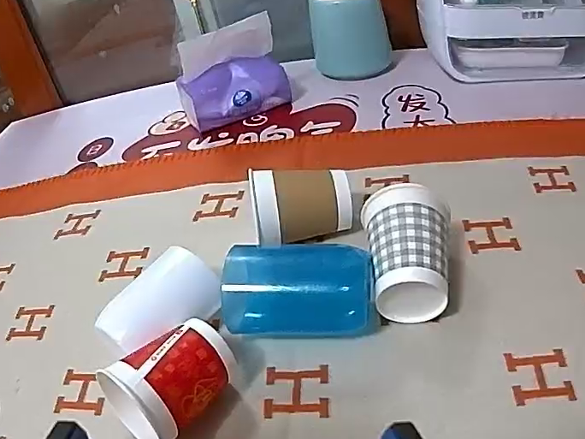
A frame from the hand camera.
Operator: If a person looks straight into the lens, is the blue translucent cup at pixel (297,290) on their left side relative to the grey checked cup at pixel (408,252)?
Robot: no
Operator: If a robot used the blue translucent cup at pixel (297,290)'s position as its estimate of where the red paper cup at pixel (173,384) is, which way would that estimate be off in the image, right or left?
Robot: right
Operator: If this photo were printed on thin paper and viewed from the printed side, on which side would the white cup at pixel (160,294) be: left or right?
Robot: left
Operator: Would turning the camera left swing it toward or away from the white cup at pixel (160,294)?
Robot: toward
